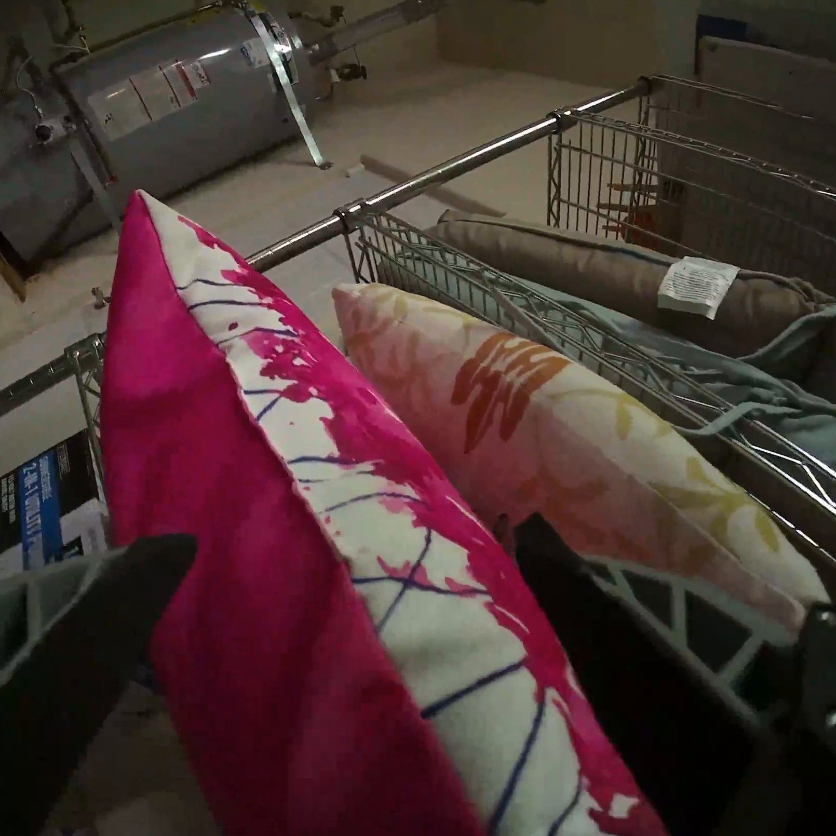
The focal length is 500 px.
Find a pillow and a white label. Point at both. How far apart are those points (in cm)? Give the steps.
Pillow: pixel (400, 755), depth: about 11.7 cm
White label: pixel (696, 286), depth: about 39.7 cm
Difference in the image plane: about 33.4 cm
Depth difference = 39.7 - 11.7 = 28.0 cm
Total distance = sqrt(difference in the image plane^2 + depth difference^2) = sqrt(33.4^2 + 28.0^2) = 43.6 cm
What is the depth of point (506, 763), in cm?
11.2
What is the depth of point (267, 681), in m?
0.144
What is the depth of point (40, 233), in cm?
180.7
